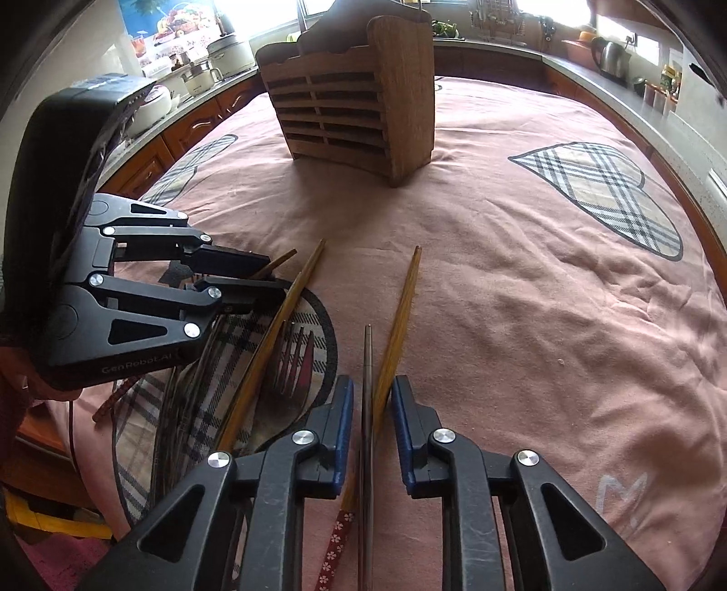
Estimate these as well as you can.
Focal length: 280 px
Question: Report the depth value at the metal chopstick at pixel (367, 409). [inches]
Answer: Looks like 4.8in.

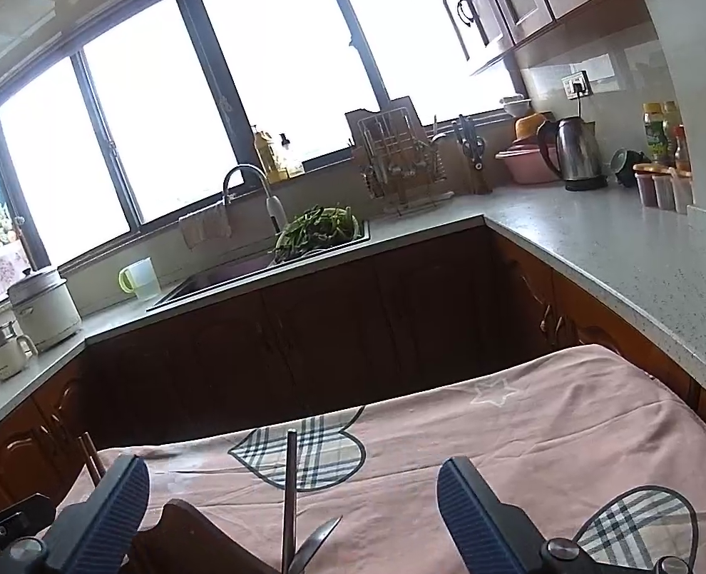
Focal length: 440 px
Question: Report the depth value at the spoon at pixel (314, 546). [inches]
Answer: Looks like 5.8in.

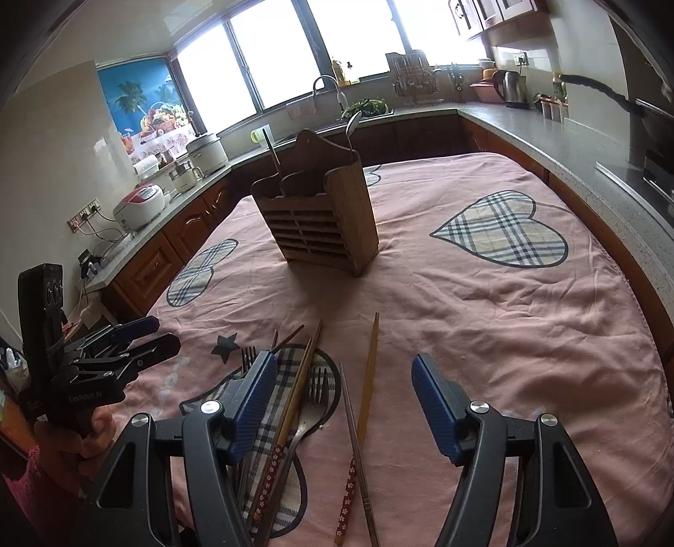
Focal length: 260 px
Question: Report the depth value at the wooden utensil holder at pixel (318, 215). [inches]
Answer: Looks like 11.7in.

